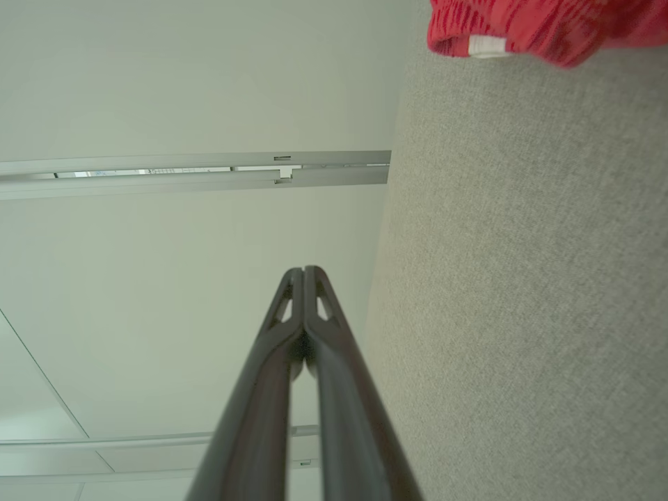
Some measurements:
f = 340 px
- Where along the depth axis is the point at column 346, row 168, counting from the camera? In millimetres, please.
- Its depth is about 738 mm.
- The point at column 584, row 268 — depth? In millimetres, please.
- I'd say 158 mm.
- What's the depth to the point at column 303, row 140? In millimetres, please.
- 689 mm.
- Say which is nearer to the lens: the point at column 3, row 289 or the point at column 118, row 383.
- The point at column 3, row 289, I think.
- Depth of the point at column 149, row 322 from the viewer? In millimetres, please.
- Approximately 870 mm.
